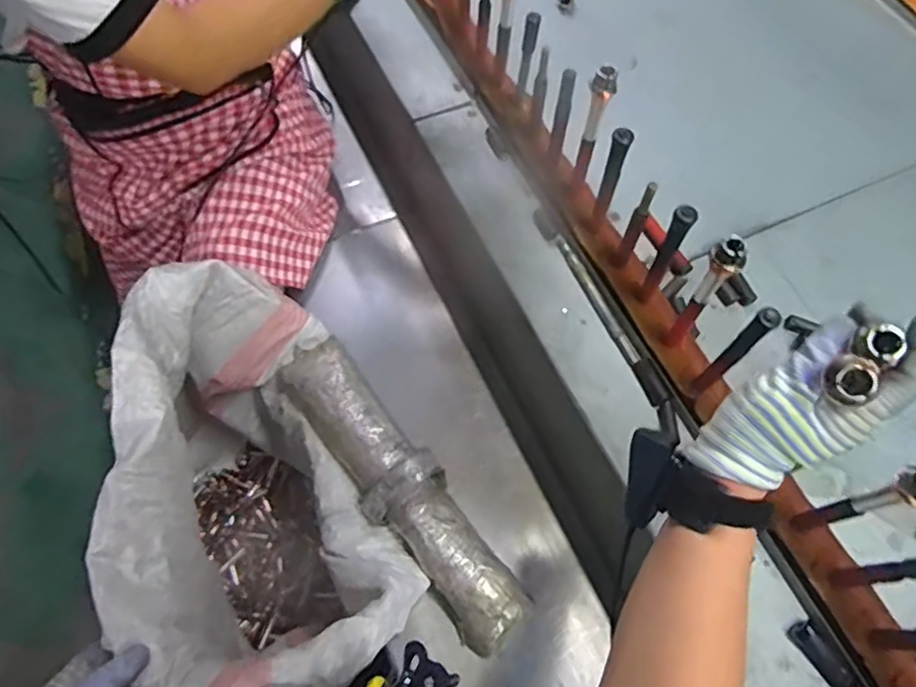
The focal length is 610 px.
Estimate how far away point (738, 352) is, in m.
0.55
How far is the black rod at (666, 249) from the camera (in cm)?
60.6
